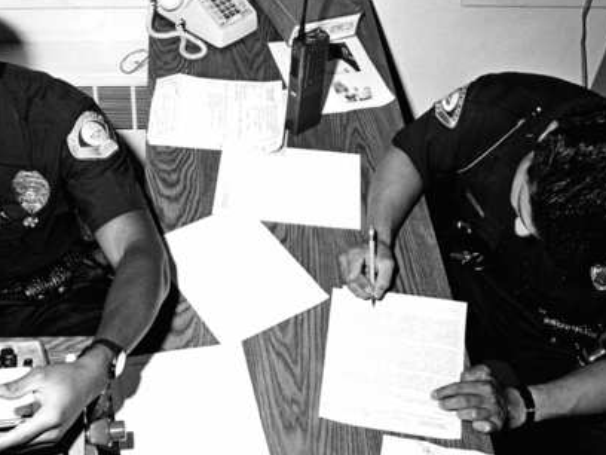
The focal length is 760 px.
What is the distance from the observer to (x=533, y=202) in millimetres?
1292

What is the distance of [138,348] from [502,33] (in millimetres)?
1733

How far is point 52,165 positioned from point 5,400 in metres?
0.66

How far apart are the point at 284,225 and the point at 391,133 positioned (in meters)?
0.41

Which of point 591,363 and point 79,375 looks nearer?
point 79,375

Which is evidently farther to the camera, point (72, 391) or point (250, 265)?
point (250, 265)

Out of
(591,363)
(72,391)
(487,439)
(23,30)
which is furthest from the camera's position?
(23,30)

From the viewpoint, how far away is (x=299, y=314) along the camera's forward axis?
1378 millimetres

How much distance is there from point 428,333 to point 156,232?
1.75ft

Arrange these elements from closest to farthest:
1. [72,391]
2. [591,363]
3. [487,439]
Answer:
[72,391] < [487,439] < [591,363]

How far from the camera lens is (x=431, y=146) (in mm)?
1640

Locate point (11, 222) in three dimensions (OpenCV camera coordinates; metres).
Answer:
(-0.59, -0.01, 1.49)

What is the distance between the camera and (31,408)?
921 mm

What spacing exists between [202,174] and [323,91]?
39cm

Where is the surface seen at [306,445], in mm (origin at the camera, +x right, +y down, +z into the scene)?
(6, 346, 1191)

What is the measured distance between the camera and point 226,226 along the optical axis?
59.7 inches

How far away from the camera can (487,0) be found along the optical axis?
2.47m

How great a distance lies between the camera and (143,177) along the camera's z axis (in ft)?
8.22

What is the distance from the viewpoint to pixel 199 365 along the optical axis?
4.15ft

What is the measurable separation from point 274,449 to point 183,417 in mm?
153

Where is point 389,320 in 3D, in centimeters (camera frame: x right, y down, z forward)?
(16, 17, 139)

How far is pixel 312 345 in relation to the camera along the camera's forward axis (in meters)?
1.33

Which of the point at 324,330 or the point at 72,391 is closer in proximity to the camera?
the point at 72,391
